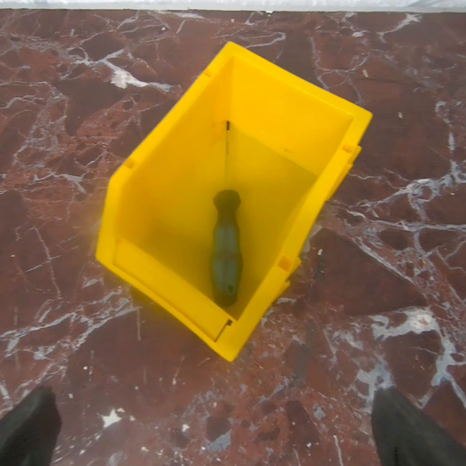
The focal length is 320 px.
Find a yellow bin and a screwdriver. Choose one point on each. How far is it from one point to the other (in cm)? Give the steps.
Yellow bin: pixel (161, 188), depth: about 26.2 cm
Screwdriver: pixel (226, 248), depth: about 24.3 cm
Gap in the image plane: about 6.8 cm
Depth gap = 26.2 - 24.3 = 1.9 cm
Straight-line distance = sqrt(gap in the image plane^2 + depth gap^2) = sqrt(6.8^2 + 1.9^2) = 7.1 cm
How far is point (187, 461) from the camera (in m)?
0.216
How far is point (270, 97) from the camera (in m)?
0.256
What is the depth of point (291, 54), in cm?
35.4
